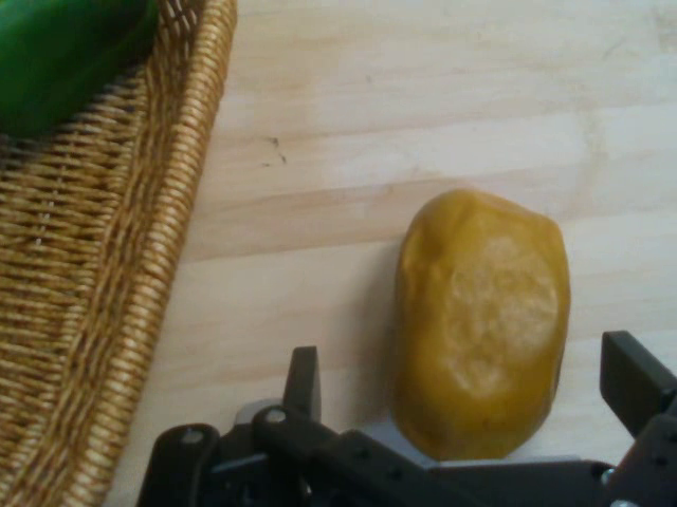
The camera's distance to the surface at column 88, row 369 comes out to 23 centimetres.
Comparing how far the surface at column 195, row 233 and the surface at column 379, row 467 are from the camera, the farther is the surface at column 195, row 233.
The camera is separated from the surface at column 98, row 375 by 22 centimetres.
